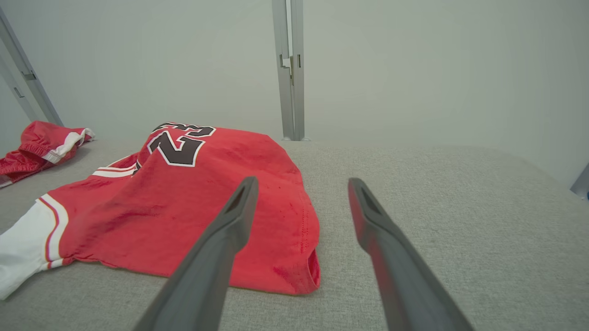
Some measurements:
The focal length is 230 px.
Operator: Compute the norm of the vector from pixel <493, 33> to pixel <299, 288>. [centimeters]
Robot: Approximately 76.1 cm
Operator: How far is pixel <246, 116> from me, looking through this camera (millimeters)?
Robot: Approximately 774 mm
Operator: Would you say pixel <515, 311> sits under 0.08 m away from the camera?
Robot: Nope
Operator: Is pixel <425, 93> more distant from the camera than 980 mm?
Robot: Nope
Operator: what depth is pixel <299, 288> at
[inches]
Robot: Approximately 7.7 in
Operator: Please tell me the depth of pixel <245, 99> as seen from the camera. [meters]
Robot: Approximately 0.744 m
